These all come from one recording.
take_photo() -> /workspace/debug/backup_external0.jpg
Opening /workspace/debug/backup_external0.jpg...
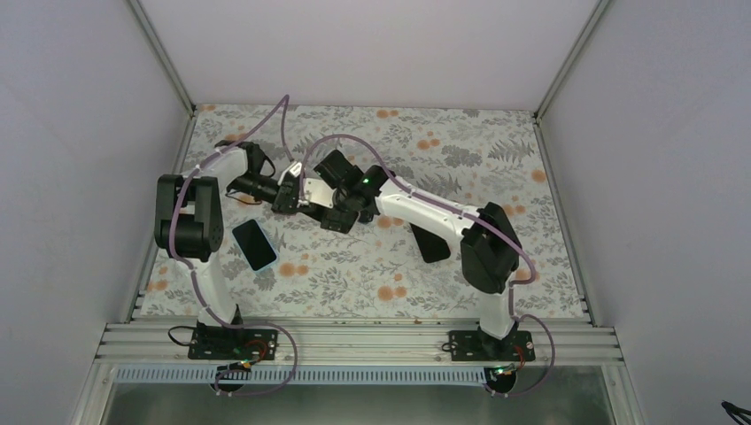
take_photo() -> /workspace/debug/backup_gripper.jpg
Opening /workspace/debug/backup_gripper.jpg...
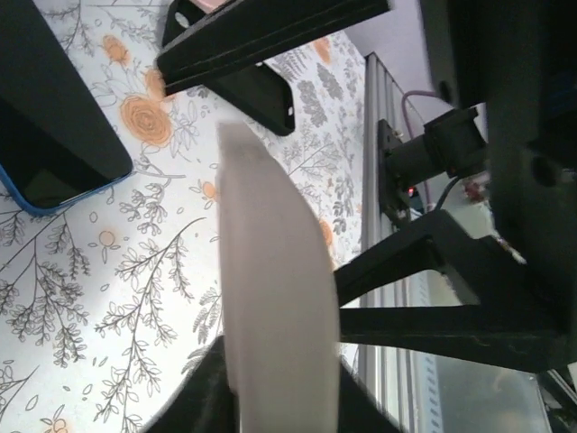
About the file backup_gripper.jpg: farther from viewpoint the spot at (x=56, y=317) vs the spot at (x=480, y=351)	the spot at (x=56, y=317)
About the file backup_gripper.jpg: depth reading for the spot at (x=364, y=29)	74.0 centimeters
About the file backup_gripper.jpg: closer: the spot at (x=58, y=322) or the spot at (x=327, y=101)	the spot at (x=58, y=322)
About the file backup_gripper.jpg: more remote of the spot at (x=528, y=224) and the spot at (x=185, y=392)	the spot at (x=528, y=224)
